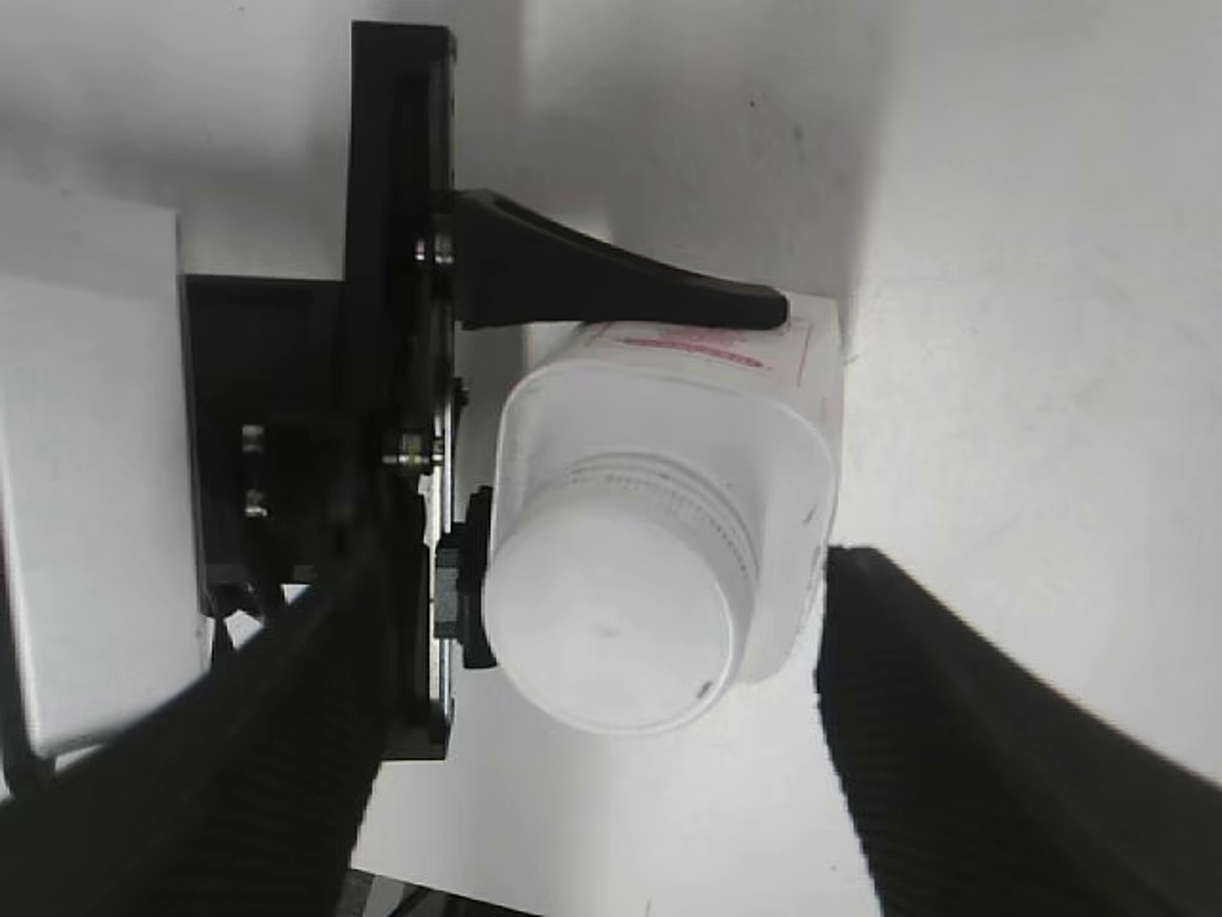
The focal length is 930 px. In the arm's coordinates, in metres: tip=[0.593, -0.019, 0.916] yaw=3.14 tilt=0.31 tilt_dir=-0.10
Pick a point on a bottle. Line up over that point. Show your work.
Bottle: pixel (669, 453)
Spot straight below the gripper: (622, 589)
Offset right in the picture ≈ 0.002 m
Offset up in the picture ≈ 0.011 m
Picture right, in the arm's axes = (cos(yaw), sin(yaw)) = (cos(3.14), sin(3.14)) = (-1.000, 0.002)
Picture up, in the arm's axes = (-sin(yaw), cos(yaw)) = (-0.002, -1.000)
Move = offset right × picture right + offset up × picture up = 0.002 × (-1.000, 0.002) + 0.011 × (-0.002, -1.000) = (-0.002, -0.011) m
Target = tip + move = (0.593, -0.019) + (-0.002, -0.011) = (0.591, -0.030) m
Length of the move = √((-0.002)² + (-0.011)²) = 0.011 m
Already lined up (within 0.02 m)? 0.011 < 0.02, so yes
